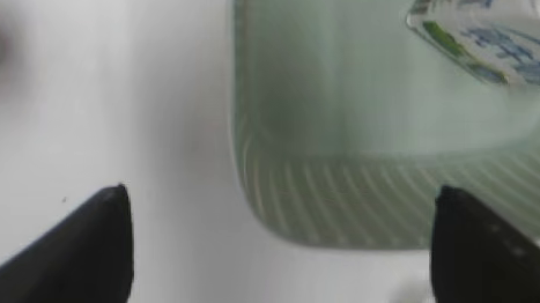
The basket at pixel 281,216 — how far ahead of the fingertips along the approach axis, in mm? approximately 126 millimetres
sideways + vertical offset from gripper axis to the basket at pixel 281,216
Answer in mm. right by 3 millimetres; down by 86 millimetres
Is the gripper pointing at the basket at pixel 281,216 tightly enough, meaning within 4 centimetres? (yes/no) no
